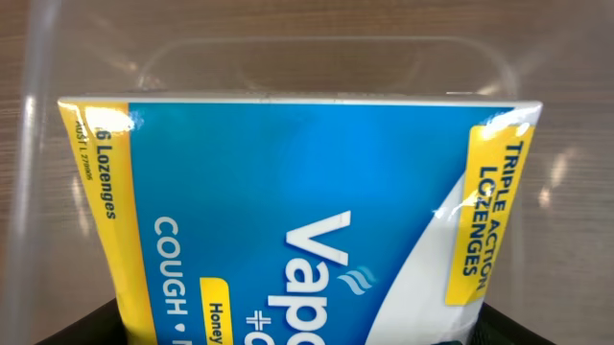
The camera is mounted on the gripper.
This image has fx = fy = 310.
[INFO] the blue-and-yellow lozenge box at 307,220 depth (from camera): 6cm
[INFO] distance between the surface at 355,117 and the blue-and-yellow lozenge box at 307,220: 2cm
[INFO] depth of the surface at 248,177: 5cm
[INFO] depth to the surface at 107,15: 19cm
